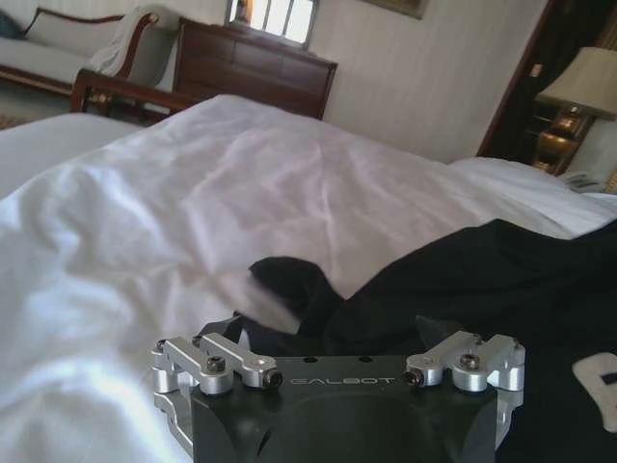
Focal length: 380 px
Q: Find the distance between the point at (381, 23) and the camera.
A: about 122 inches
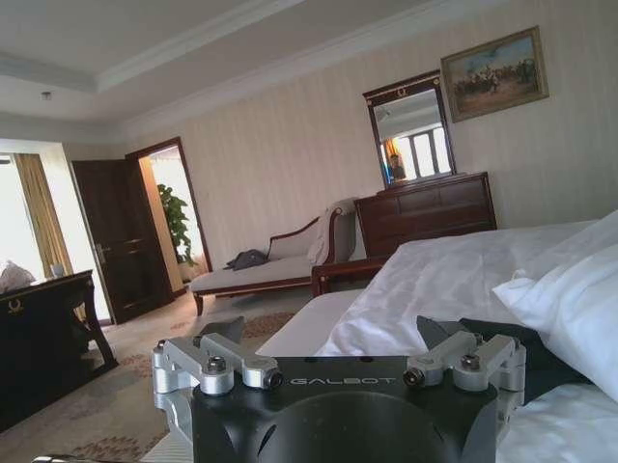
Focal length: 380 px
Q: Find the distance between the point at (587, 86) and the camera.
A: about 125 inches
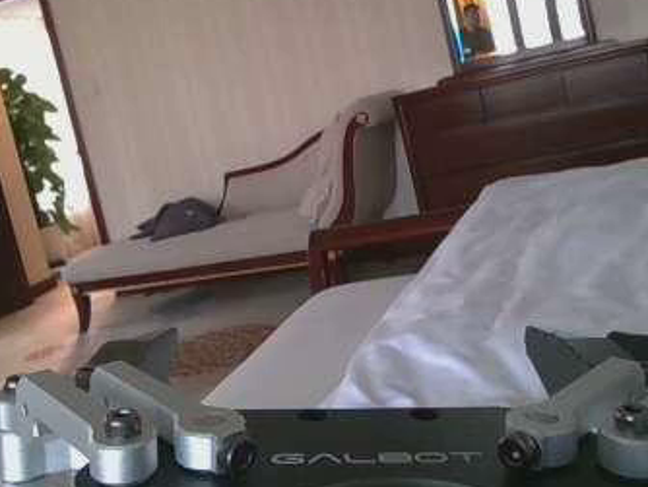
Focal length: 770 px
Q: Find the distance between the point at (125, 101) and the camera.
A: about 178 inches
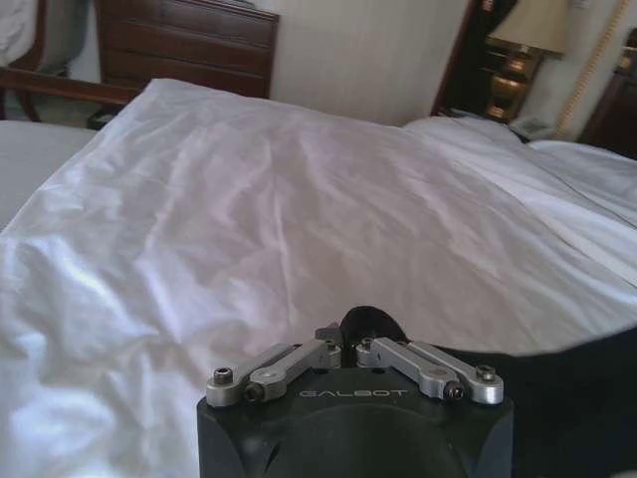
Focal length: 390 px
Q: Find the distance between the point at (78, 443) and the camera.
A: about 13 inches
